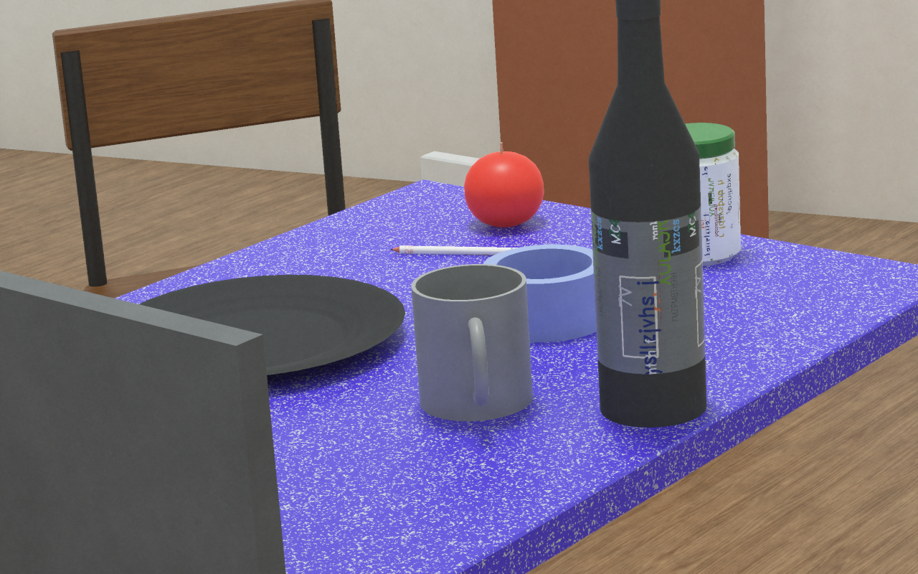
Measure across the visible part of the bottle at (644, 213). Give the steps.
Real size ≈ 7.5 cm
Edge pixels: (591, 215), (700, 211)
Size in pixels = sqrt((700 - 591)^2 + (215 - 211)^2) = 109 px
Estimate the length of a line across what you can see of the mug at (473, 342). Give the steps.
Real size ≈ 8.1 cm
Edge pixels: (415, 346), (529, 339)
Size in pixels = sqrt((529 - 415)^2 + (346 - 339)^2) = 114 px
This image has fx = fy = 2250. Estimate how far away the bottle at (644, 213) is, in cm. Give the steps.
Distance from the camera = focal length * real size / size in pixels = 2250 * 7.5 / 109 = 154.8 cm
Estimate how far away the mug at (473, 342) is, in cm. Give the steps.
Distance from the camera = focal length * real size / size in pixels = 2250 * 8.1 / 114 = 159.9 cm
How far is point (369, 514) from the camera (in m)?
1.46
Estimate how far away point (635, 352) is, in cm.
155.3
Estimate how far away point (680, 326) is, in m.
1.55
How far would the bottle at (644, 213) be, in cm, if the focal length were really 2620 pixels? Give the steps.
Distance from the camera = focal length * real size / size in pixels = 2620 * 7.5 / 109 = 180.3 cm
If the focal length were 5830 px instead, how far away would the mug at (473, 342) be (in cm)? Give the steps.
Distance from the camera = focal length * real size / size in pixels = 5830 * 8.1 / 114 = 414.2 cm
